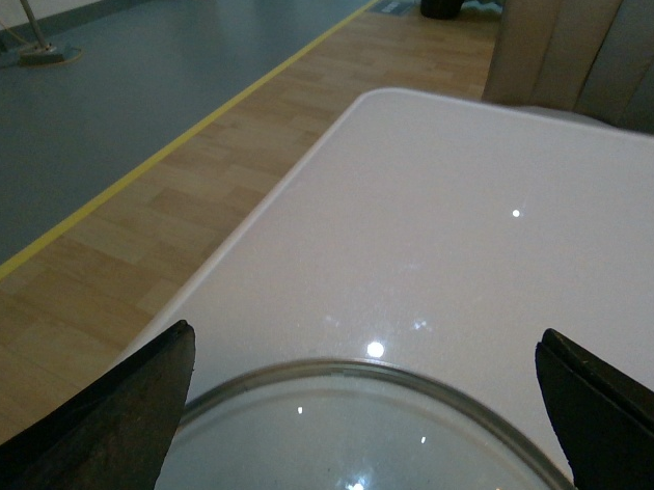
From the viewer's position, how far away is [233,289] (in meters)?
0.279

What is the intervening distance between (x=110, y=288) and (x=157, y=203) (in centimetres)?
42.2

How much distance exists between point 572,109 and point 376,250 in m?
1.097

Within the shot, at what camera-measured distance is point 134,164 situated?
176.7 cm

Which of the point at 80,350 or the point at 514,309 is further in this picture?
the point at 80,350

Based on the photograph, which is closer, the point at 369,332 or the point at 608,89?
the point at 369,332

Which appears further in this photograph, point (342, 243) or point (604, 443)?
point (342, 243)

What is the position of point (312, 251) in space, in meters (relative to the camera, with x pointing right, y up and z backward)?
(-0.010, -0.005, -0.306)

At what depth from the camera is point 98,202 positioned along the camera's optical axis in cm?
159.3

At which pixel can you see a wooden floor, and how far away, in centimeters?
(130, 255), 138.5 centimeters

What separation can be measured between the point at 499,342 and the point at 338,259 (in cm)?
11.9

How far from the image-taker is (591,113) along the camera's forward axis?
1.097m

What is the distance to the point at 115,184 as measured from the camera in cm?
166.5

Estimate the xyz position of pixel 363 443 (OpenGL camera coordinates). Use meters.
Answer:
(0.018, -0.096, -0.199)

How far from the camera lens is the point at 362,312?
26.6cm

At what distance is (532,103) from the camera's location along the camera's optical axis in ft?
3.752

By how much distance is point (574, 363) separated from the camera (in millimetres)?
86

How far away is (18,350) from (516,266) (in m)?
1.315
